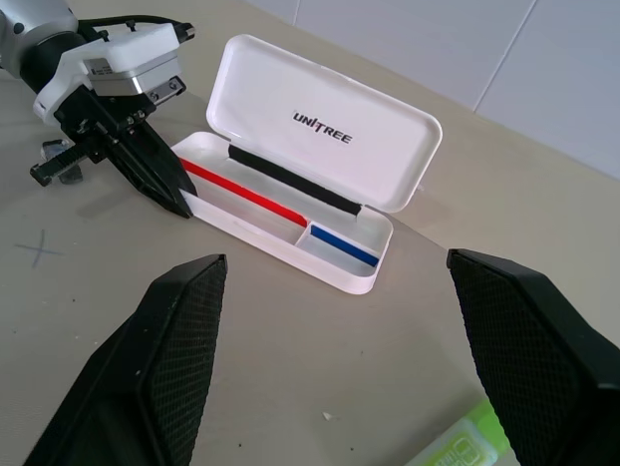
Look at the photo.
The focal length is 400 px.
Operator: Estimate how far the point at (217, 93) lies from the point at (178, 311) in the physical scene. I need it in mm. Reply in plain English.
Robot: Approximately 334 mm.
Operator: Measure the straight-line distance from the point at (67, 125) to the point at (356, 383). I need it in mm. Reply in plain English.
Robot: Roughly 258 mm in a straight line.
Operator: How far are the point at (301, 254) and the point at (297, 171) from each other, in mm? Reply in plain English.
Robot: Roughly 104 mm in a straight line.
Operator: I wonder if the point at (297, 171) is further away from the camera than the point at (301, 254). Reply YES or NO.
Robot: YES.
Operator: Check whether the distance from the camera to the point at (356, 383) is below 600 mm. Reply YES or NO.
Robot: YES.
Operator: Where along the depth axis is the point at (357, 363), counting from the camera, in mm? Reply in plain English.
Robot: Around 258 mm.
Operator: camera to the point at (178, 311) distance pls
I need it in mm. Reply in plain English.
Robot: Roughly 70 mm from the viewpoint.
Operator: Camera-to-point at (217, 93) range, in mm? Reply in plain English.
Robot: It's roughly 364 mm from the lens.
